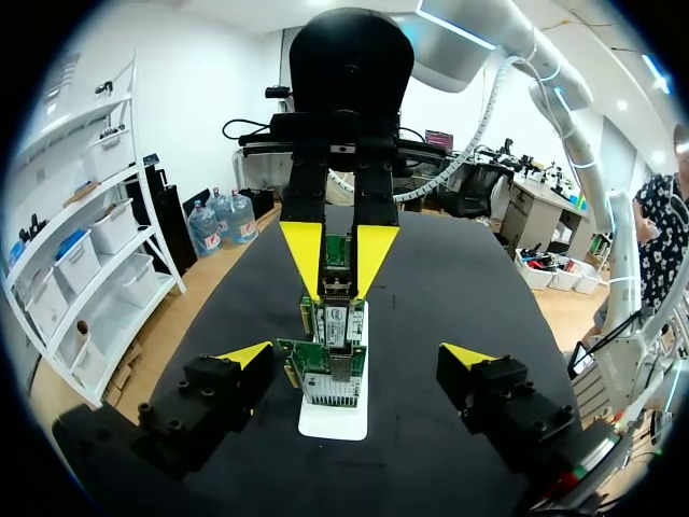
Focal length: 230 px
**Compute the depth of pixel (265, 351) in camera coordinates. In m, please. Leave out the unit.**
0.10

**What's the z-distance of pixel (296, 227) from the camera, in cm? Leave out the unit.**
13

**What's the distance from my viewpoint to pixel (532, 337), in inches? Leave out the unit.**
12

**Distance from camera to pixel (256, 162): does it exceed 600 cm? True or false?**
false

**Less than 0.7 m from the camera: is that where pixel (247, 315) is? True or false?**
true

